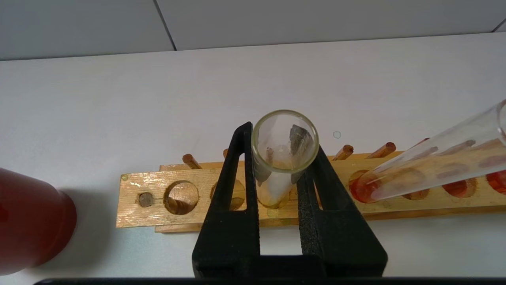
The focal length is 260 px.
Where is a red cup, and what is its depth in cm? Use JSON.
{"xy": [31, 225], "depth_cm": 19.2}
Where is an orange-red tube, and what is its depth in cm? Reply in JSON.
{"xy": [435, 162], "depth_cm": 9.5}
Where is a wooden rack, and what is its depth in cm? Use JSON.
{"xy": [130, 205], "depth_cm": 16.4}
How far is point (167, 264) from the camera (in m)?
0.232
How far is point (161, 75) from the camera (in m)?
0.317
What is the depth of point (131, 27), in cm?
29.2
